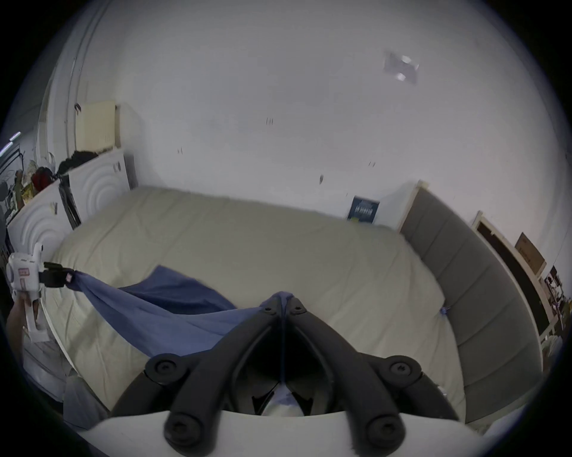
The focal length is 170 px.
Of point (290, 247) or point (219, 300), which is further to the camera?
point (290, 247)

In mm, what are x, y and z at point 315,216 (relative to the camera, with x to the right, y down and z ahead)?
(176, -76, 1012)

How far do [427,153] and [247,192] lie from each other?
1.194 m

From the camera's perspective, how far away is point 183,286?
1.484ft

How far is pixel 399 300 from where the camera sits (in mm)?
497

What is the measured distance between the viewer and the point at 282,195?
3.424 ft

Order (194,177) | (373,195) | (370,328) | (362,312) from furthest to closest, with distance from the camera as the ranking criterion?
(194,177) → (373,195) → (362,312) → (370,328)

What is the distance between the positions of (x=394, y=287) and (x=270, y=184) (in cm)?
86.7

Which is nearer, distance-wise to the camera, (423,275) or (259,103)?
(423,275)

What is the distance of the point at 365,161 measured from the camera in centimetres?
85.4

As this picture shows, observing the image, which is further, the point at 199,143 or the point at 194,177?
the point at 194,177

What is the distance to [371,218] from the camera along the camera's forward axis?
1.016 metres

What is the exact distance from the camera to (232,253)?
0.639m

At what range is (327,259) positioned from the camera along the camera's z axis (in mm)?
684

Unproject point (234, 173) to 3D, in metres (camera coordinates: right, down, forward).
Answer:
(-0.331, -0.357, 1.021)

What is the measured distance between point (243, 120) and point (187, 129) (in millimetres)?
439

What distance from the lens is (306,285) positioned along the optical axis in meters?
0.555

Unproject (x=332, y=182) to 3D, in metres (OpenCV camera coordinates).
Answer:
(0.273, -0.273, 0.952)

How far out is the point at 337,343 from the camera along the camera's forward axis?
0.060 m

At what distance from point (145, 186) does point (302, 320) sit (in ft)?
5.842

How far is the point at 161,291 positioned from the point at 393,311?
769 mm

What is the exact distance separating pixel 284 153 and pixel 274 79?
453 millimetres

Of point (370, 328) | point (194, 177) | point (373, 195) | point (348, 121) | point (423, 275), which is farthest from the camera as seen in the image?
point (194, 177)
